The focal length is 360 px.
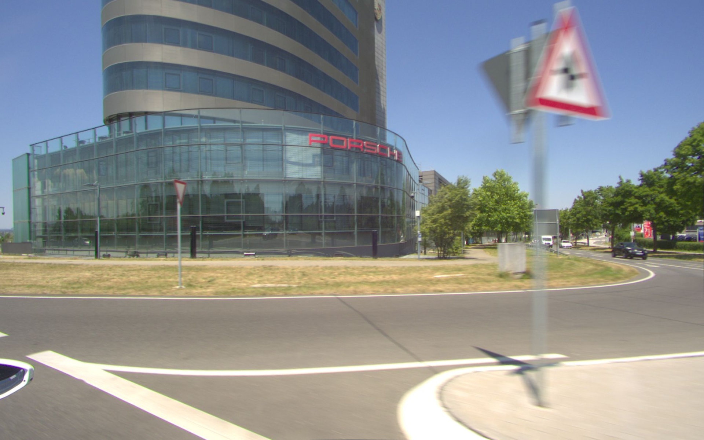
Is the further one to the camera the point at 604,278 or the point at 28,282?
the point at 604,278

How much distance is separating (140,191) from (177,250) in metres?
5.17

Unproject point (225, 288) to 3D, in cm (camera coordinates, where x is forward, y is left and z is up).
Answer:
(971, 343, -161)

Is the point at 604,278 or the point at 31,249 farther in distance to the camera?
the point at 31,249

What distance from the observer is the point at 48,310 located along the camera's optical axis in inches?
271

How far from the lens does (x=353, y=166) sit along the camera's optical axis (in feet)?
84.7

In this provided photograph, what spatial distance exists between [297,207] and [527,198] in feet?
183

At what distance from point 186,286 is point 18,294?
3658 millimetres

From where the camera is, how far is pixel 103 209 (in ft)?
87.5

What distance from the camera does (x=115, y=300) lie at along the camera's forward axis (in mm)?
8039

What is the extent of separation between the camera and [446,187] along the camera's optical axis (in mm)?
24565

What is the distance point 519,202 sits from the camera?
67196mm

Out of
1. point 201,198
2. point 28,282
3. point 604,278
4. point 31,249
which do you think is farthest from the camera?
point 31,249

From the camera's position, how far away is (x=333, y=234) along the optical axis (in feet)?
83.6

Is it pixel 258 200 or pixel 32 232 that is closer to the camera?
pixel 258 200

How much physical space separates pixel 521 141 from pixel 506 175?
230 ft

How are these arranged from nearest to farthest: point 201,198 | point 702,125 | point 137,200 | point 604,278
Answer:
point 604,278 < point 201,198 < point 137,200 < point 702,125

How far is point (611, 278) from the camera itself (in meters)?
14.8

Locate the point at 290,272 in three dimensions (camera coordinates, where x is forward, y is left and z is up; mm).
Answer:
(13175, 2282, -1629)

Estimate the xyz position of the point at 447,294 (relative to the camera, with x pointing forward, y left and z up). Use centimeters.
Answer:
(960, -254, -174)

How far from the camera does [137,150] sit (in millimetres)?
24275

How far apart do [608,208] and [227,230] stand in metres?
54.3

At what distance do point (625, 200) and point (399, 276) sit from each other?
51765 millimetres
